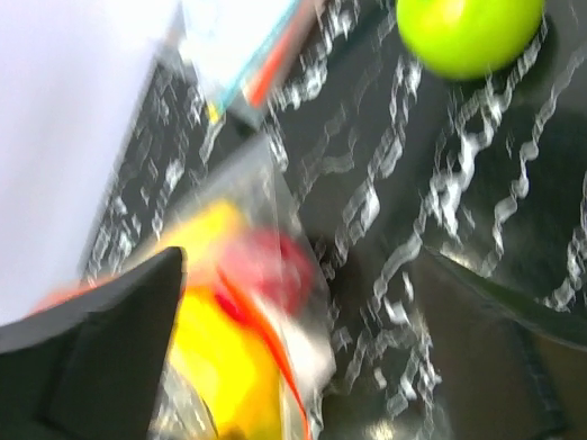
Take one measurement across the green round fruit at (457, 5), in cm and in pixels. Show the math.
True size ~ 8.3 cm
Endpoints: (395, 5), (543, 5)
Apparent size = 543 - 395 = 148 px
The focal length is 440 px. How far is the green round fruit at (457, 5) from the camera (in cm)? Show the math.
Depth = focal length * true size / apparent size = 440 * 8.3 / 148 = 24.7 cm
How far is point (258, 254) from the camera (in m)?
0.309
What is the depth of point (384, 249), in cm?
32.1
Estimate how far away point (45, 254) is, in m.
0.580
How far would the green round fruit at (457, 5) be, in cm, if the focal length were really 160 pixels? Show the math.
Depth = focal length * true size / apparent size = 160 * 8.3 / 148 = 9.0 cm
